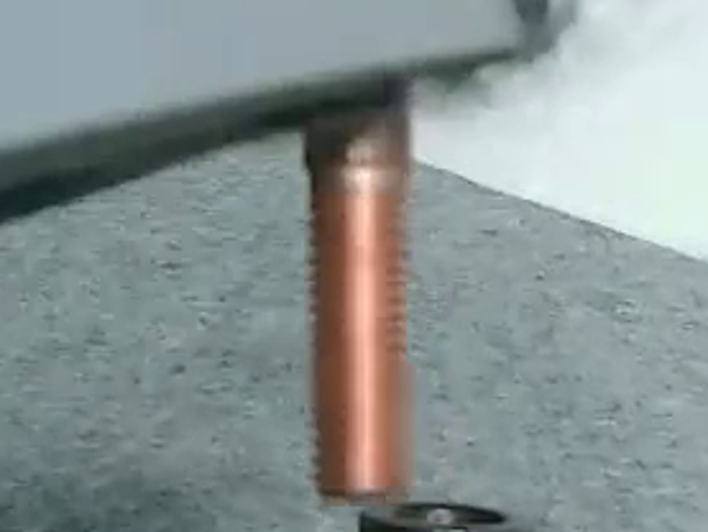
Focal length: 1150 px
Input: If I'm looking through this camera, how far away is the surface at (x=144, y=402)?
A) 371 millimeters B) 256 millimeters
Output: A
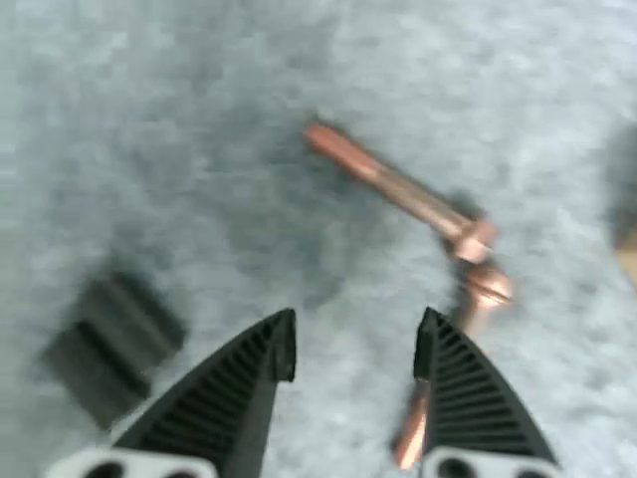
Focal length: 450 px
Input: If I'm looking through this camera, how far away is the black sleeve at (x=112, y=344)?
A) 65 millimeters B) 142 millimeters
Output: B
